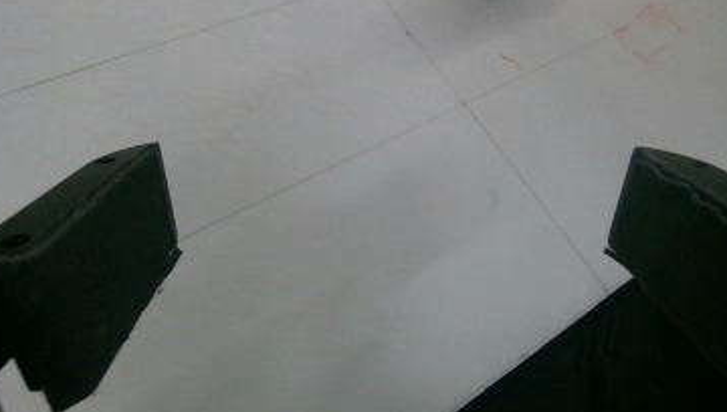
Query: is the point at (194, 374) closer than 40 centimeters to the camera
Result: yes
Query: Does the point at (469, 346) sit beyond the 31 centimeters mark from the camera?
Result: no
Query: How far does the camera sit from the point at (655, 388)?
Result: 17.3 centimeters
Query: how much farther is the point at (390, 108) compared to the point at (223, 196)
Result: 2.9 centimeters
